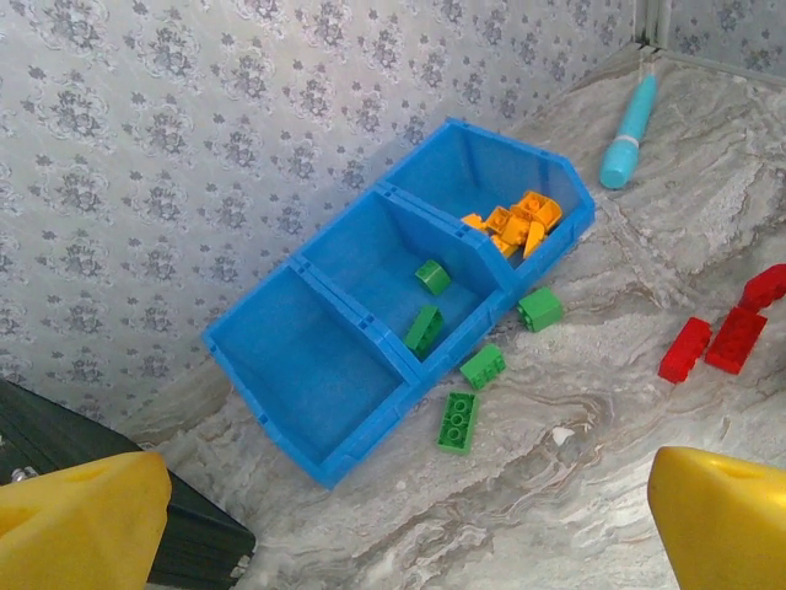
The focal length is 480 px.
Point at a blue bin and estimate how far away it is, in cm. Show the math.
Pixel: (370, 432)
Edges: (257, 419), (556, 155)
Size in pixels = √((556 − 257)² + (419 − 155)²) = 399 px
Physical size ≈ 45.6 cm
Distance = focal length × physical size ÷ size in pixels = 480 × 45.6 ÷ 399 = 54.9 cm
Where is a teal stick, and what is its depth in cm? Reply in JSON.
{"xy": [629, 129], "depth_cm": 66.9}
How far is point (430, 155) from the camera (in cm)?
68.3
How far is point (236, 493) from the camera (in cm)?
58.5
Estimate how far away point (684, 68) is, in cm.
75.7
